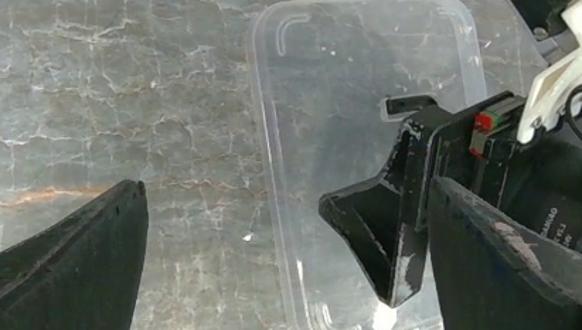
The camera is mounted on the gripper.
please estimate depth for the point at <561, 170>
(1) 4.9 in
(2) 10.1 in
(2)

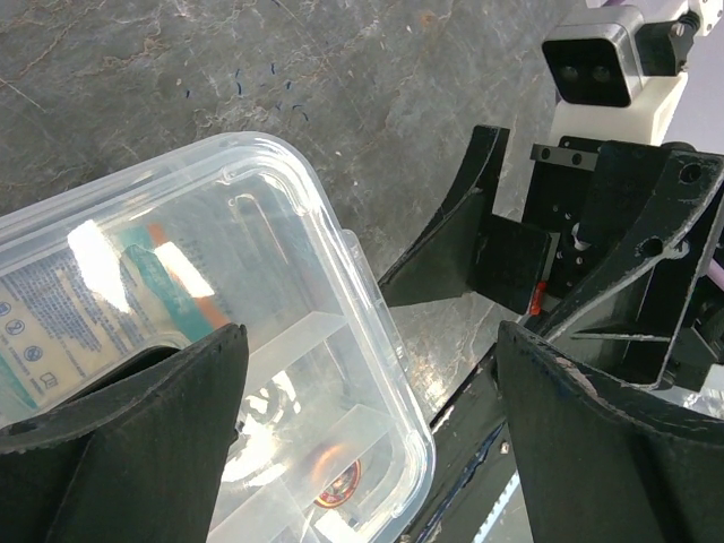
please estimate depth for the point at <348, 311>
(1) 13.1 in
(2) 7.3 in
(2)

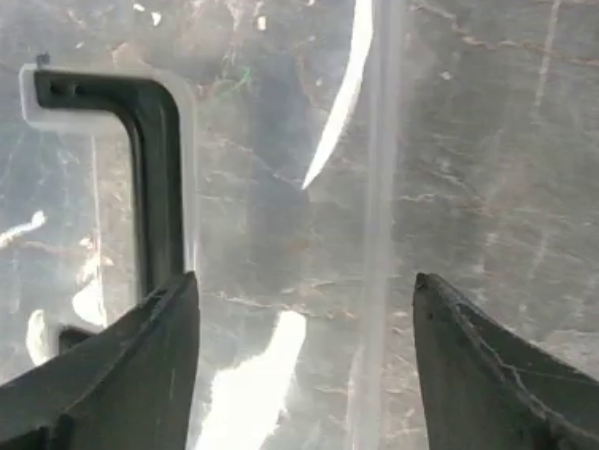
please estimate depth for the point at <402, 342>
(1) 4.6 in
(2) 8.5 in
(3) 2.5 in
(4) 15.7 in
(2)

